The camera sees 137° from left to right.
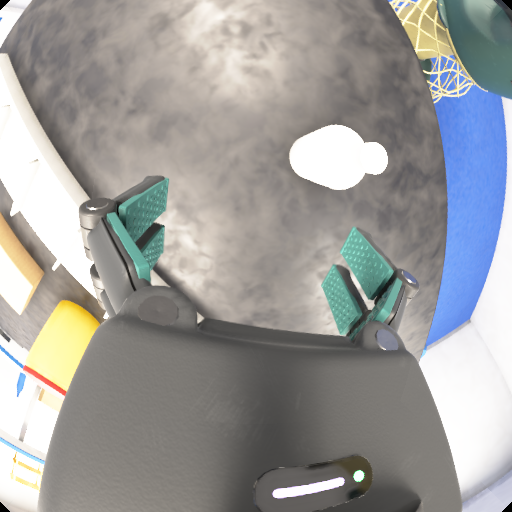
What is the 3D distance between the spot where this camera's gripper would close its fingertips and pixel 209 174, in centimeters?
18.0

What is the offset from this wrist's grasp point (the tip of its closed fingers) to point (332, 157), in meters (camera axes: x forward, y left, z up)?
(0.015, -0.059, 0.064)

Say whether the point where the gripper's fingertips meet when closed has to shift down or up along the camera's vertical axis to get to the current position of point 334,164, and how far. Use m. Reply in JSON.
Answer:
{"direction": "up", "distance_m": 0.059}

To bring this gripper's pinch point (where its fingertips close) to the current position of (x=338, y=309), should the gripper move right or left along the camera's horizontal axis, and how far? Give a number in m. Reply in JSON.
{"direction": "right", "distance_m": 0.051}

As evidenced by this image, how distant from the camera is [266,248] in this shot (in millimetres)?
337

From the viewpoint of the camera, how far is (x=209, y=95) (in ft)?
0.676

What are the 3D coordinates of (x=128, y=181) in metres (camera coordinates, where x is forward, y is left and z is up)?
(0.262, 0.187, 0.109)

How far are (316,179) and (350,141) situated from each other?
54 mm

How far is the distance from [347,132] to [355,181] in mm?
43

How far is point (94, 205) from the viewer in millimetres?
61

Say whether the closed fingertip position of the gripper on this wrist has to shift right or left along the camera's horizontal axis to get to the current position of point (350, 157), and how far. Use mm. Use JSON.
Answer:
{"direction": "right", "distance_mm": 65}

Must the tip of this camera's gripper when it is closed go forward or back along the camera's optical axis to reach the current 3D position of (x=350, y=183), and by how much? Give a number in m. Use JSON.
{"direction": "forward", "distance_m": 0.036}

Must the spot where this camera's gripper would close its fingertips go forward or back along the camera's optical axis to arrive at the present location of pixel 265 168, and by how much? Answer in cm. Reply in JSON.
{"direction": "forward", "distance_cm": 13.6}

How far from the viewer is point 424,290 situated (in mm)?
419

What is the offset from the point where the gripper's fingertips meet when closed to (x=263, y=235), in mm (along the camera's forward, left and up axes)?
(195, -12, 20)

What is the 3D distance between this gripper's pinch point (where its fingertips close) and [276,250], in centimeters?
21.3

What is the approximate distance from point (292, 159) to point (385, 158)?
0.141m

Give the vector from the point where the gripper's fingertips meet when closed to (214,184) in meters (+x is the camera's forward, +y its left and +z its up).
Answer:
(0.147, 0.056, 0.086)

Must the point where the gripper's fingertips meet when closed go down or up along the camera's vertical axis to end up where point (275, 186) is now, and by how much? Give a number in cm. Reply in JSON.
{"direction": "up", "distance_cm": 8.3}

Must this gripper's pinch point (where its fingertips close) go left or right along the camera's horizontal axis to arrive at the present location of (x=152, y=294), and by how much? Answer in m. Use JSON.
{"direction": "left", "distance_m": 0.021}
